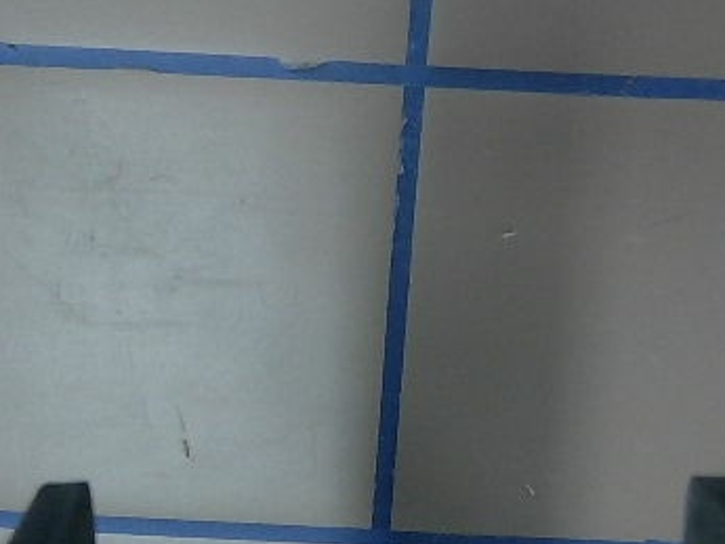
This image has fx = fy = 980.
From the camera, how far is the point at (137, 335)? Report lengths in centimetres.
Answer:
Its depth is about 48.1 centimetres.
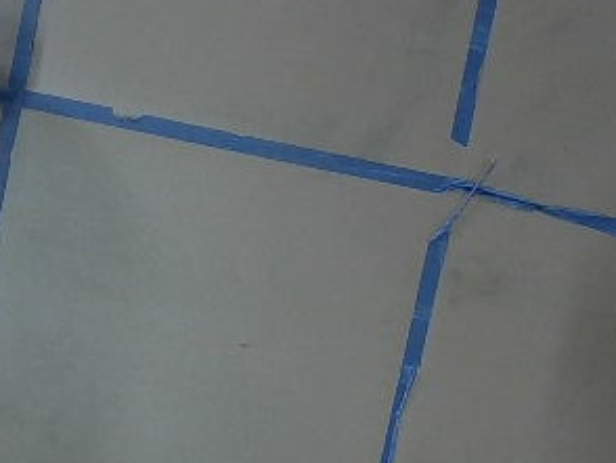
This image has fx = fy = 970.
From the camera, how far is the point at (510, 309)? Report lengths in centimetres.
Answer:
Its depth is about 53.2 centimetres.
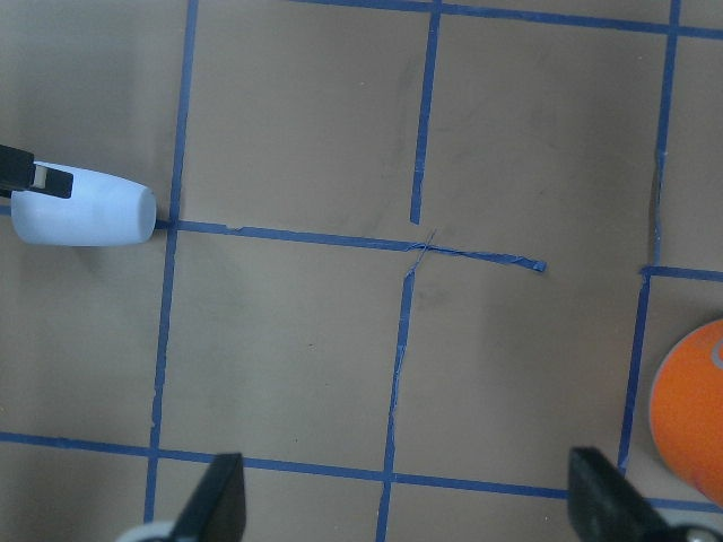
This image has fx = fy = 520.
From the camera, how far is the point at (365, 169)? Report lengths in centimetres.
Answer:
Its depth is about 52.7 centimetres.
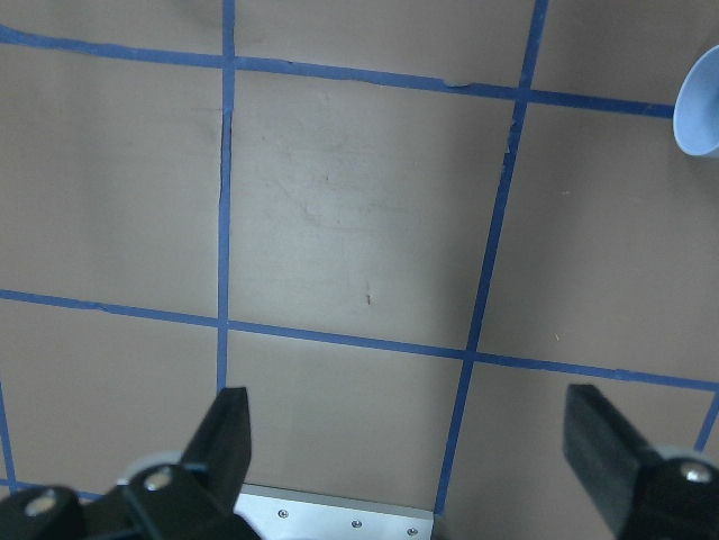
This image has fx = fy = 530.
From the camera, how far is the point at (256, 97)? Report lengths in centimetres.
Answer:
Its depth is about 43.2 centimetres.
